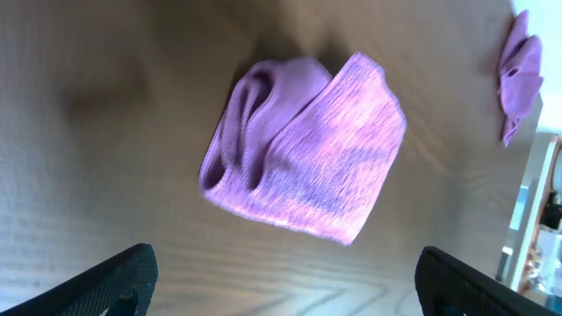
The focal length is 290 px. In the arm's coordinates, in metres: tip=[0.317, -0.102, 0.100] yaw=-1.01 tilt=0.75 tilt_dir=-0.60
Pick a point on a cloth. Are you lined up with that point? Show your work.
Cloth: at (301, 154)
Spot straight below the gripper: (166, 187)
Offset right in the picture ≈ 0.089 m
Offset up in the picture ≈ 0.015 m
Picture right, in the arm's axes = (cos(yaw), sin(yaw)) = (cos(-1.01), sin(-1.01)) = (0.532, -0.847)
Picture up, in the arm's axes = (-sin(yaw), cos(yaw)) = (0.847, 0.532)
Move = offset right × picture right + offset up × picture up = 0.089 × (0.532, -0.847) + 0.015 × (0.847, 0.532) = (0.060, -0.067) m
Goal = tip + move = (0.317, -0.102) + (0.060, -0.067) = (0.377, -0.169) m
Length of the move = √(0.060² + (-0.067)²) = 0.090 m
Lined up (within 0.02 m)? 0.090 ≥ 0.02, so no
